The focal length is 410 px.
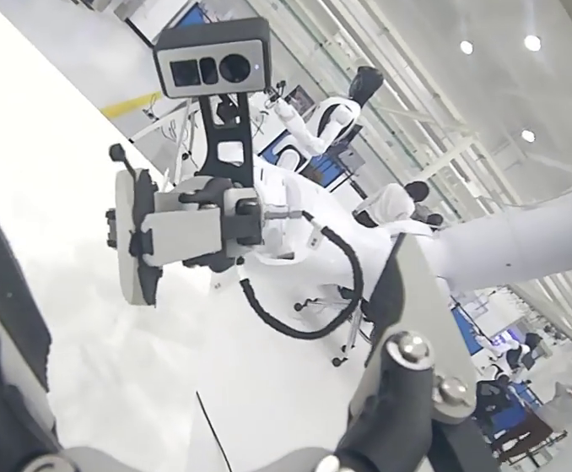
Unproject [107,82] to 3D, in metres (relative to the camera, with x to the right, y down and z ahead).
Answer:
(-1.453, -1.285, 3.079)

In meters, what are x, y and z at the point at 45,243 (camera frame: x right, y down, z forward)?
(-0.227, 0.008, 0.350)

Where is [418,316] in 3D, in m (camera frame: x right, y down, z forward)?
(0.030, 0.019, 0.103)

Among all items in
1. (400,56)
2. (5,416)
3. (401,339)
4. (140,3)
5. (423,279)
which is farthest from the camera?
(400,56)

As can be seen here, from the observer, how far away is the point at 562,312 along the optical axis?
5724mm

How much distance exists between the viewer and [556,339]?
18.829 ft

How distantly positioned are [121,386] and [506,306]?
627.1 cm

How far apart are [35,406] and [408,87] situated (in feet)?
20.597

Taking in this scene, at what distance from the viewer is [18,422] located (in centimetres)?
6.3

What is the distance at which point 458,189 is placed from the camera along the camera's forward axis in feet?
20.637

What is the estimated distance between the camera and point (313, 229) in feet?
1.087

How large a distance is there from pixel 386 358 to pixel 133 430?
0.292 metres

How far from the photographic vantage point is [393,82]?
5746 millimetres

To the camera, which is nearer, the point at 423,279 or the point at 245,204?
the point at 423,279

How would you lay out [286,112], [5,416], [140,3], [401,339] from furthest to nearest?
[140,3] > [286,112] > [401,339] > [5,416]

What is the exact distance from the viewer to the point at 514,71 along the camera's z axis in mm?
5417

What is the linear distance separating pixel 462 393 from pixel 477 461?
1.2cm

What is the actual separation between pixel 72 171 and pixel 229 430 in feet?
5.557

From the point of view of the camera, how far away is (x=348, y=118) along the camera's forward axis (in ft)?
8.964

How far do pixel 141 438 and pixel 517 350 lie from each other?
6136 millimetres

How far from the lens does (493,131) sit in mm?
6017

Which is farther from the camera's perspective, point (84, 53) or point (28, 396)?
point (84, 53)

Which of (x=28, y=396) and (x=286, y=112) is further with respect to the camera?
(x=286, y=112)
